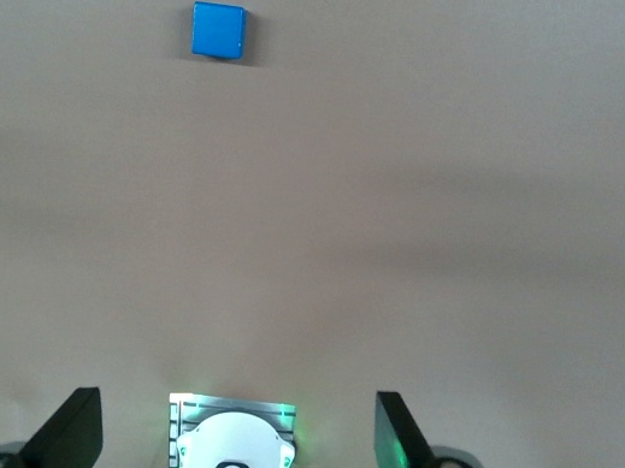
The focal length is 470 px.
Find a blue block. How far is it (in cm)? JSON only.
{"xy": [218, 24], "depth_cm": 47.1}
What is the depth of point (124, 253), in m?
0.625
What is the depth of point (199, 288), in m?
0.644
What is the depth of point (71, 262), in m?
0.632
